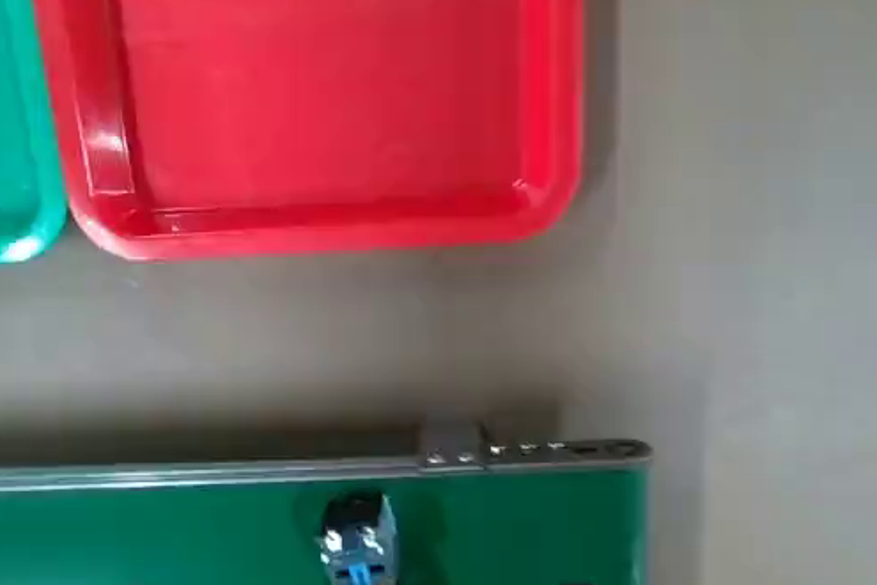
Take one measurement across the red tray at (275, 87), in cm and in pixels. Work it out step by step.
True span ≈ 26.1 cm
Edges: (52, 91), (580, 91)
Span in the image = 580 − 52 = 528 px
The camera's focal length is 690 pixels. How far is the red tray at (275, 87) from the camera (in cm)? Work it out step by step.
Distance = focal length × true span / span in the image = 690 × 26.1 / 528 = 34.1 cm
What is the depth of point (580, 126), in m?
0.329
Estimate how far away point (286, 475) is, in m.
0.350
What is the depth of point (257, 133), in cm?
36.7
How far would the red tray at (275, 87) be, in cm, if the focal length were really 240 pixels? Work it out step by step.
Distance = focal length × true span / span in the image = 240 × 26.1 / 528 = 11.9 cm
